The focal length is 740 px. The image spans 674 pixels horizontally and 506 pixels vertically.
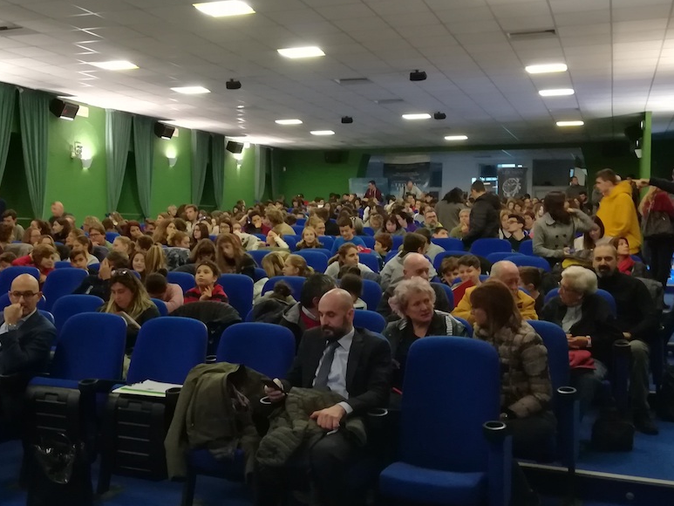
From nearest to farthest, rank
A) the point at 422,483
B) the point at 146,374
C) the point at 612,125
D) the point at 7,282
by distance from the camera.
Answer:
1. the point at 422,483
2. the point at 146,374
3. the point at 7,282
4. the point at 612,125

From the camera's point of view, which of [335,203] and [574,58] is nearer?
[574,58]

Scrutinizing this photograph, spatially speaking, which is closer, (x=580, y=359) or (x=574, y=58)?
(x=580, y=359)

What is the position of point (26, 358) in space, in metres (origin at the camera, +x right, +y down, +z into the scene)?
(-1.59, 0.54, 3.70)

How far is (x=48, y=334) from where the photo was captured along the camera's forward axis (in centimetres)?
383

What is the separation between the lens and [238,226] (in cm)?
966

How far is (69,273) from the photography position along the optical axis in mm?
5859

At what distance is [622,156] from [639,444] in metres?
17.9

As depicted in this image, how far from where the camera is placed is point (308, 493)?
3131mm

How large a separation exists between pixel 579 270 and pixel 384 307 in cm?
131

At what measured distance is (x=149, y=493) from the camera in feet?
12.3

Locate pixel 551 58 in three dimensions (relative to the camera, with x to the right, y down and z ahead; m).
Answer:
(2.65, -2.41, 9.45)

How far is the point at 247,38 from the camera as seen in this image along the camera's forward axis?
26.8 feet

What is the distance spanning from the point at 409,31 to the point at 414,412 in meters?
5.62

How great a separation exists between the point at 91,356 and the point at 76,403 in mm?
514

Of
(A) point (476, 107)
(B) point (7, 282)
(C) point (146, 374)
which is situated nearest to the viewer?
(C) point (146, 374)

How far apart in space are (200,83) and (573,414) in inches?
346

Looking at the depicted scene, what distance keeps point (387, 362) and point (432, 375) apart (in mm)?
195

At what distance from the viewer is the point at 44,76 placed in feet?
34.4

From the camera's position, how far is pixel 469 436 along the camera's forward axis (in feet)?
10.4

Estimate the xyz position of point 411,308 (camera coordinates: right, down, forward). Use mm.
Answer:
(350, 264, 3623)

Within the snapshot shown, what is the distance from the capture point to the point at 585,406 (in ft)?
14.2

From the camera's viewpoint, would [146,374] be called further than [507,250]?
No
